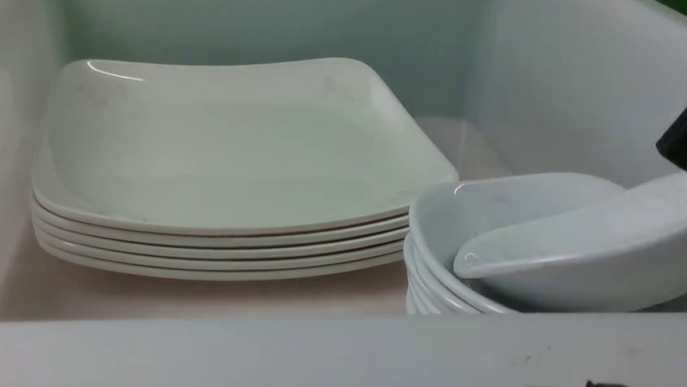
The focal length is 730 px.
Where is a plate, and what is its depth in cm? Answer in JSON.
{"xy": [271, 148], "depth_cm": 46.6}
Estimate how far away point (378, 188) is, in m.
0.42
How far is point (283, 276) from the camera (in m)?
0.35
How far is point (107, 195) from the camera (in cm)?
40.4
